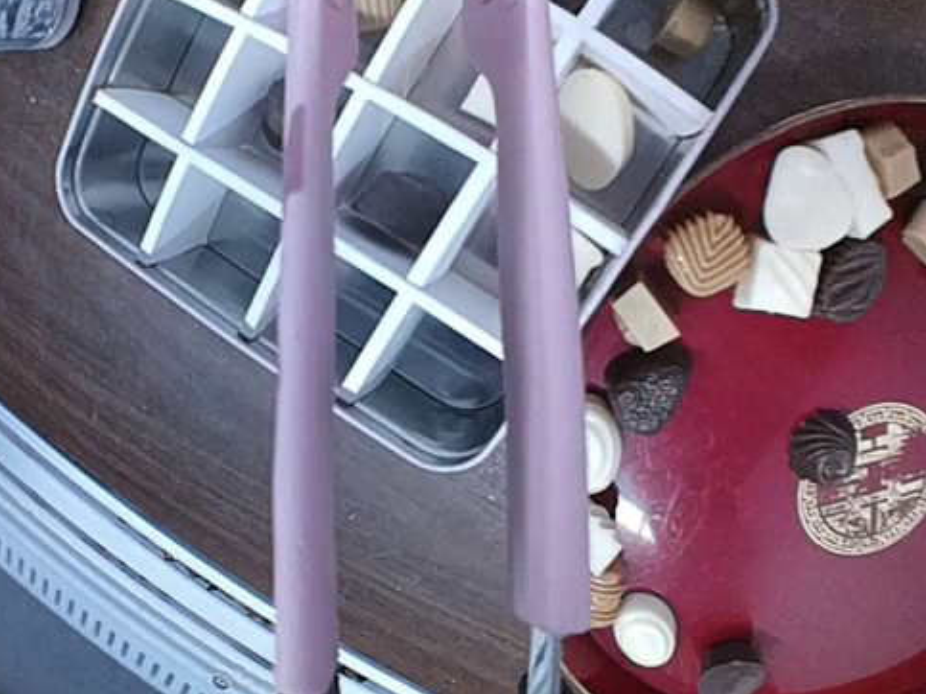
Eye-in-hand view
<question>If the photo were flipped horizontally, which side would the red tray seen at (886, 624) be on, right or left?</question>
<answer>Left.</answer>
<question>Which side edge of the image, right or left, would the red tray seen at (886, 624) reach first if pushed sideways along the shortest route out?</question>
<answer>Right.</answer>
